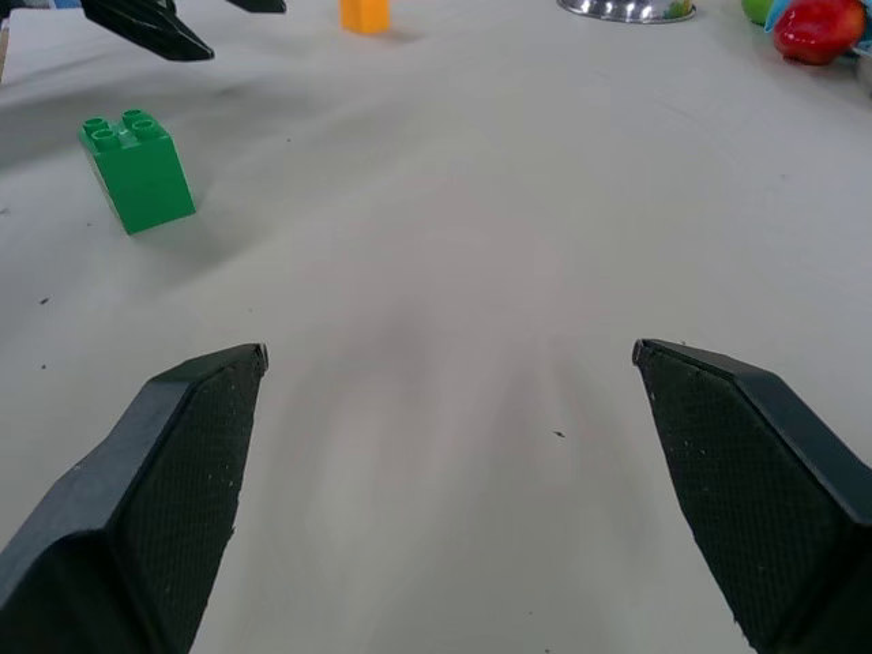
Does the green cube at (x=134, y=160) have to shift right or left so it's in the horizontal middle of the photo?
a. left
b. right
b
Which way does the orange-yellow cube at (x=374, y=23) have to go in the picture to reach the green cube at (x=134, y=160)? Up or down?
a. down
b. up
a
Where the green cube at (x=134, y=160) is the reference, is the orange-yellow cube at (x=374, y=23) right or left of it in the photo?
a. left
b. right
b
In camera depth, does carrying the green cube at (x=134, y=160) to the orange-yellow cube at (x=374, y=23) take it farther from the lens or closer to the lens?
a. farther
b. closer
a
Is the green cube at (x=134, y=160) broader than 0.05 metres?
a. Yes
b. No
b
